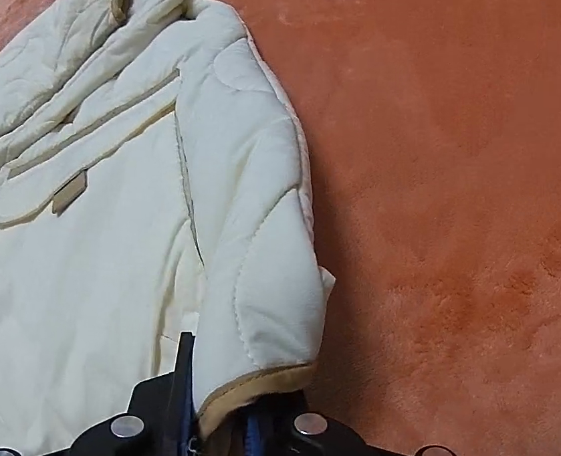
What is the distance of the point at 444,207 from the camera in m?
0.146

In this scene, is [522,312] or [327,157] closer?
[522,312]

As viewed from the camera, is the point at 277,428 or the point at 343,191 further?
the point at 343,191

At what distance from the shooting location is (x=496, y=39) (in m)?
0.179

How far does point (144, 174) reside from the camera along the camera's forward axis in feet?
0.603

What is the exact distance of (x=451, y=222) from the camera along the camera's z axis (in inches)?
5.60

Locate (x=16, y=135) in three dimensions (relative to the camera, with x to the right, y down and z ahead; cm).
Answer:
(-19.3, -7.1, 25.8)

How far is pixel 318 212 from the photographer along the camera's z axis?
0.170m

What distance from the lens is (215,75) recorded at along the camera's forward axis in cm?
18.7

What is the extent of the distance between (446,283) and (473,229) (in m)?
0.022

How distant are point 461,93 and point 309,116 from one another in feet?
0.240

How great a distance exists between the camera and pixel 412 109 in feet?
0.566

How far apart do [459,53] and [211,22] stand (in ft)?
0.468

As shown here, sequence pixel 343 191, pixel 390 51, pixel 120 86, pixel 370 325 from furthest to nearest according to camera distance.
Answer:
1. pixel 120 86
2. pixel 390 51
3. pixel 343 191
4. pixel 370 325

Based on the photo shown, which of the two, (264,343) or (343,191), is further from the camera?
(343,191)

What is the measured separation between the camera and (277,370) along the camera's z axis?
0.088 meters

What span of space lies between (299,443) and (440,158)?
122 mm

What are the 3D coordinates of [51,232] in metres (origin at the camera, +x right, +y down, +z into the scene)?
(-0.115, 0.002, 0.189)

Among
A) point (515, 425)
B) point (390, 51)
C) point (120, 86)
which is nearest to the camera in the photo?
point (515, 425)

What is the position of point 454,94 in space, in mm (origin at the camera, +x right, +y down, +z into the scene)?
(80, -60, 170)

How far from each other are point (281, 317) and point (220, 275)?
0.022 m

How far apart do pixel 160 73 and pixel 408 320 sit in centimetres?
18.2

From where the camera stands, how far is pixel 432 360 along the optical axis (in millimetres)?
125
